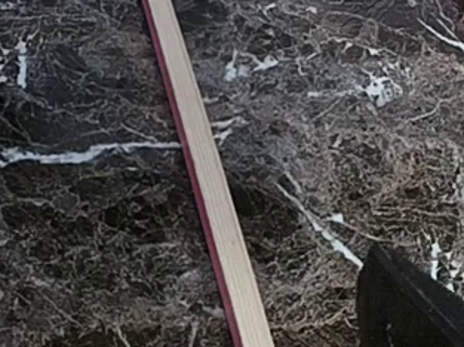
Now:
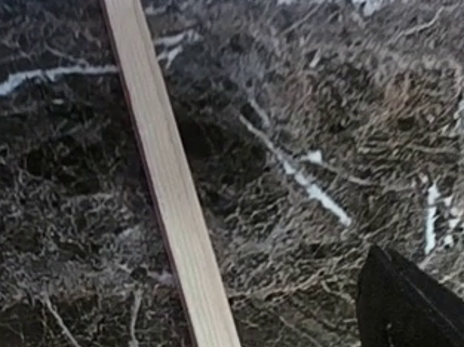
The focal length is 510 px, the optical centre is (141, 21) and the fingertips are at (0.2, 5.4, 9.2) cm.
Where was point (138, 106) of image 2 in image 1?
[200, 173]
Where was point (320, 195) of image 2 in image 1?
[342, 248]
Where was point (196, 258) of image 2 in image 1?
[246, 293]
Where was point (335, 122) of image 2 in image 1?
[354, 191]
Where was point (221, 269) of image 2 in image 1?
[264, 305]
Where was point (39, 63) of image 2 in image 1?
[116, 137]
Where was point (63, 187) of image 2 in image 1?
[134, 237]
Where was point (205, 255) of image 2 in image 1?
[252, 291]
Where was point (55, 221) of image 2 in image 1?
[127, 264]
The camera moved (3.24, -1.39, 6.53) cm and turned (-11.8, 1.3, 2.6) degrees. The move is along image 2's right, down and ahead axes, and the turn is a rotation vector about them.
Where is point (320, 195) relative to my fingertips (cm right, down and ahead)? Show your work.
Same point in image 1: (342, 248)
Lens distortion: too large to triangulate
Depth ≈ 24.4 cm
Right of the camera ≈ 9.4 cm
Down from the camera ≈ 9.0 cm
Offset = (right, down, depth) - fingertips = (9.4, 9.0, 24.4) - (0.2, 5.4, 9.2) = (9.2, 3.6, 15.2) cm
Would closing now pinch that exact spot? no
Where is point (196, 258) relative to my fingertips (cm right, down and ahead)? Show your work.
Same point in image 1: (246, 293)
Lens distortion: too large to triangulate
Depth ≈ 20.9 cm
Right of the camera ≈ 2.4 cm
Down from the camera ≈ 10.5 cm
Offset = (right, down, depth) - fingertips = (2.4, 10.5, 20.9) - (0.2, 5.4, 9.2) = (2.2, 5.1, 11.7) cm
Would closing now pinch that exact spot? no
